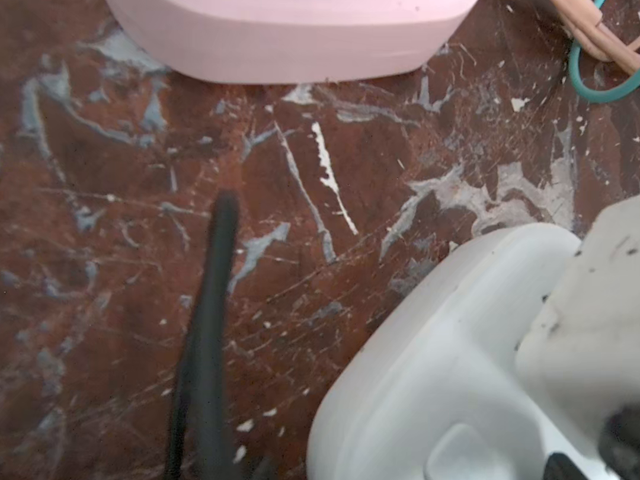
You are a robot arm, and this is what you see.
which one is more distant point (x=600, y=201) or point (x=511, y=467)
point (x=600, y=201)
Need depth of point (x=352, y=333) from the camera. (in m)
0.113
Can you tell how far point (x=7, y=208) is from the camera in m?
0.102
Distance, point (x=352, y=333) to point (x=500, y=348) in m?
0.041
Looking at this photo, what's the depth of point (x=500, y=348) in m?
0.089
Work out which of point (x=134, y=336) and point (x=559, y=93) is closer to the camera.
point (x=134, y=336)
